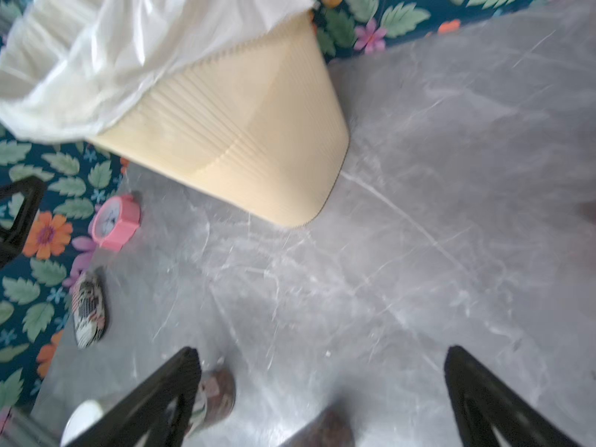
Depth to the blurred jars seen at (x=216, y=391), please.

35.4 cm

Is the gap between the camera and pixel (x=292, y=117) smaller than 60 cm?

yes

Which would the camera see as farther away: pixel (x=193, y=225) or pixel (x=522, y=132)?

pixel (x=193, y=225)

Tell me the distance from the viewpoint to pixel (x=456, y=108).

34.8 cm

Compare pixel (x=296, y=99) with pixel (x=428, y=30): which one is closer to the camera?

pixel (x=296, y=99)

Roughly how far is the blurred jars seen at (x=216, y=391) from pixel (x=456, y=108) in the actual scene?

50.4 cm

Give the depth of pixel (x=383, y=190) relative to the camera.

36.2 cm

